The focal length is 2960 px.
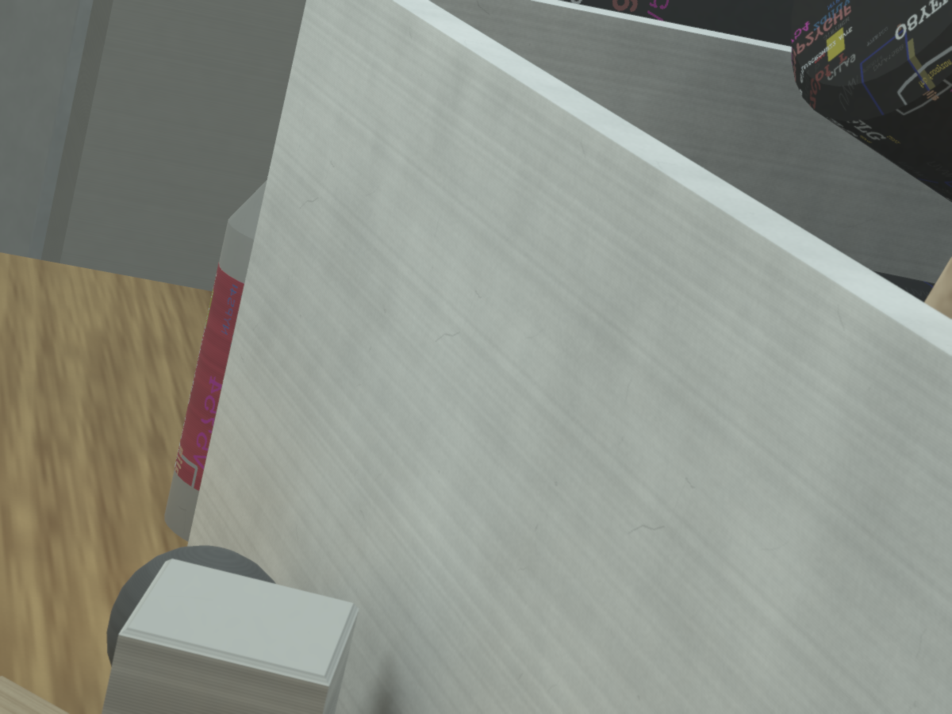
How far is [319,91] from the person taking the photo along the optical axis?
0.738 meters

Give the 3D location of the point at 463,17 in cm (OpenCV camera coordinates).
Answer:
(-0.3, -8.7, 76.1)

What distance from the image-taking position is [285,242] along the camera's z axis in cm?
74.6

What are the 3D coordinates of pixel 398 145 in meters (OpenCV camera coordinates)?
(-0.018, -0.048, 0.671)

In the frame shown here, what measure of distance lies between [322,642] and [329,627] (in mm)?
10

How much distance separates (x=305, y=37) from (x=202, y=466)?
0.430 ft

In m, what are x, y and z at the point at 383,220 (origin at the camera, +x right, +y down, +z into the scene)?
(-0.021, -0.031, 0.673)

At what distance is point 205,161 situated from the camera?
2.557m

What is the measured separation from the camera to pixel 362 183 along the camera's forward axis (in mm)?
692

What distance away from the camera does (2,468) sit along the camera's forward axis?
848 millimetres

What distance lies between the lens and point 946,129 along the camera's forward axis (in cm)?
68.1

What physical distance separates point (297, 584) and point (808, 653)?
267 mm

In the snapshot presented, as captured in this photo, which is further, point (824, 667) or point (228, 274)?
point (228, 274)

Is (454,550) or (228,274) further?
(228,274)

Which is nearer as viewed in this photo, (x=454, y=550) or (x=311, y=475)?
(x=454, y=550)

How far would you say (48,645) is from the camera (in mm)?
716

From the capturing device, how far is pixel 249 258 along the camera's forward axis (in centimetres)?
80.4

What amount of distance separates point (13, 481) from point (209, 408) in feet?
0.215

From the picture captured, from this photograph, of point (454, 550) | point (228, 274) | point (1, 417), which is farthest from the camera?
point (1, 417)

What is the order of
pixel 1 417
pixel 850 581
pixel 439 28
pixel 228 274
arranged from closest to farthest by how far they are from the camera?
pixel 850 581 → pixel 439 28 → pixel 228 274 → pixel 1 417

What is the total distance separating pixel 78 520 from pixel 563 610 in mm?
306

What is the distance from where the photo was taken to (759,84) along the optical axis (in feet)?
2.593
